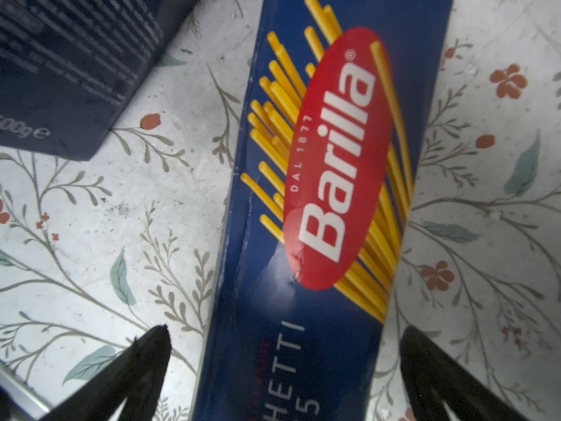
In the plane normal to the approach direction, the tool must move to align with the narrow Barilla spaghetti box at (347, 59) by 2.1 cm right and 9.3 cm up.
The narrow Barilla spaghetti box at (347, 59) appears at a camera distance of 7.6 cm.
